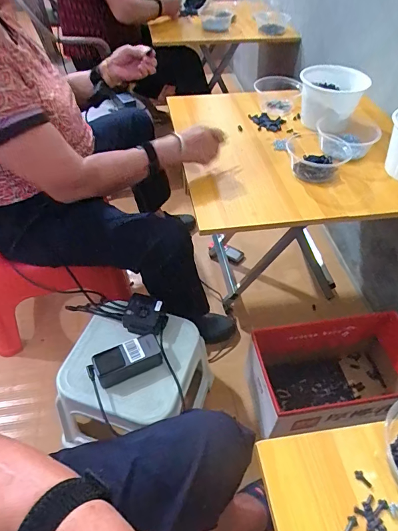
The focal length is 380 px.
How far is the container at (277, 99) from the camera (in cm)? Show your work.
Opposite edges: (254, 89), (301, 89)
True size ~ 13.2 cm
Size in the image = 301 - 254 = 47 px
Depth = focal length * true size / size in the image = 380 * 13.2 / 47 = 106.7 cm
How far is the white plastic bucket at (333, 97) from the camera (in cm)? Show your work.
Opposite edges: (301, 84), (371, 84)
True size ~ 18.1 cm
Size in the image = 371 - 301 = 70 px
Depth = focal length * true size / size in the image = 380 * 18.1 / 70 = 98.3 cm
